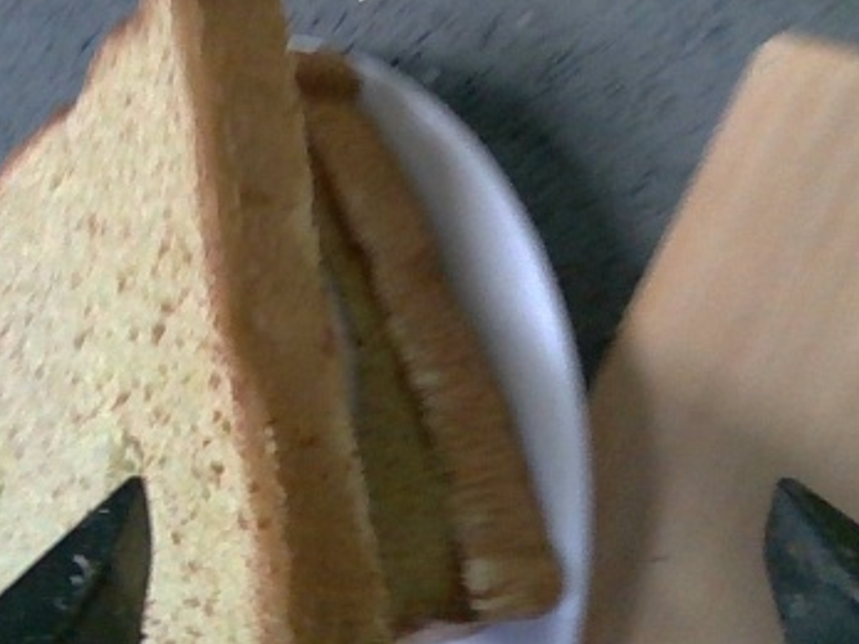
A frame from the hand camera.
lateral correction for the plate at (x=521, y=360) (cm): right 1.7
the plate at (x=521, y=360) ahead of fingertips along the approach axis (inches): 2.1
